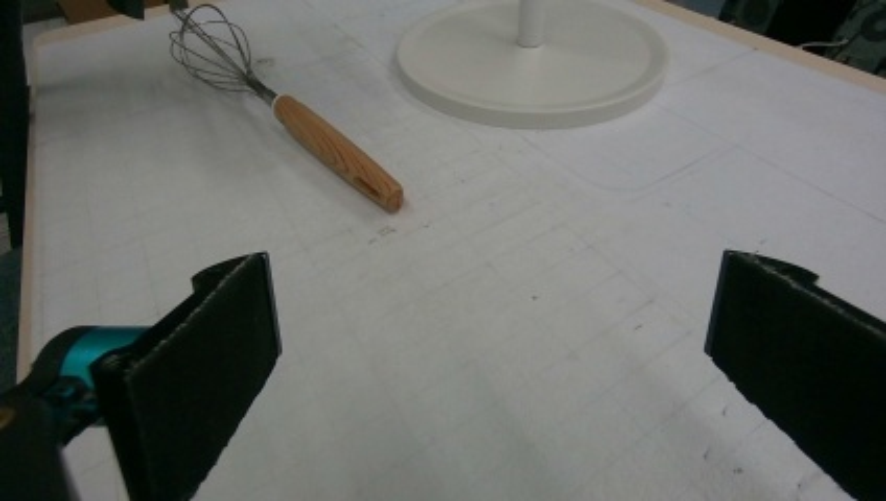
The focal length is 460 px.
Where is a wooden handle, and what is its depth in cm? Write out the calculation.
Location: (318, 136)
Edge pixels: (327, 166), (348, 140)
Span in the image = sqrt((348 - 327)^2 + (166 - 140)^2) = 33 px
True span: about 1.9 cm
Distance = focal length * true span / span in the image = 460 * 1.9 / 33 = 26.5 cm
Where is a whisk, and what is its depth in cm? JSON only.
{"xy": [210, 44], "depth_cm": 40.5}
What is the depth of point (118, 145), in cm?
30.2
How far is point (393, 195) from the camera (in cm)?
23.6
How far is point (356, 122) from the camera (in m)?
0.31
